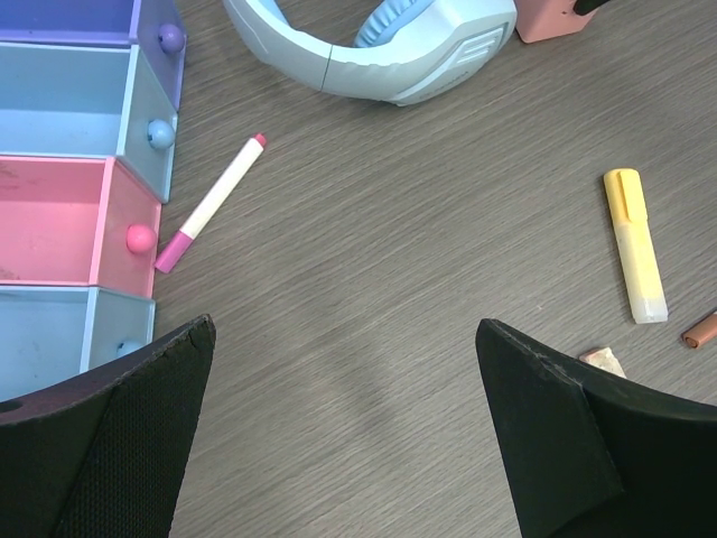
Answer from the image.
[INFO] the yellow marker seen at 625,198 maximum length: 114 mm.
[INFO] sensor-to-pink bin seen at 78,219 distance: 309 mm.
